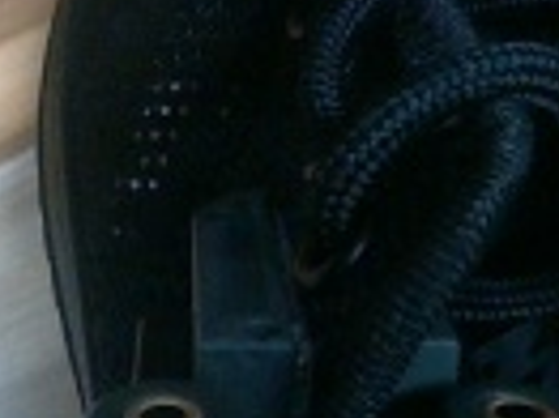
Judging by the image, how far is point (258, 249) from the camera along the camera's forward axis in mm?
94

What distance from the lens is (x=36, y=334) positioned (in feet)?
0.602

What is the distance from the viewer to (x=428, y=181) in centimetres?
8.7

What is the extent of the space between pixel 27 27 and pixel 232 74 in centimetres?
10.0

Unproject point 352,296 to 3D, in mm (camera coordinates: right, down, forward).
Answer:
(6, 8, 85)

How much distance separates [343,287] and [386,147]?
14 mm

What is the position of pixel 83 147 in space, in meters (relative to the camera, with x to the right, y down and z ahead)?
(-0.029, -0.009, 0.133)

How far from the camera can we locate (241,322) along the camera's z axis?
0.267 feet

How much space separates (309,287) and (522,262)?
24 mm

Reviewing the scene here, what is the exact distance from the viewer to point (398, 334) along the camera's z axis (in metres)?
0.079

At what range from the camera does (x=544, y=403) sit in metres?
0.077

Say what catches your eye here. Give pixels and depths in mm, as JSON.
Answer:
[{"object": "shoe", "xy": [364, 2], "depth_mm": 99}]

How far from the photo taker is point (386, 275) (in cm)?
8.3

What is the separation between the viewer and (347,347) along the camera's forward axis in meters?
0.081
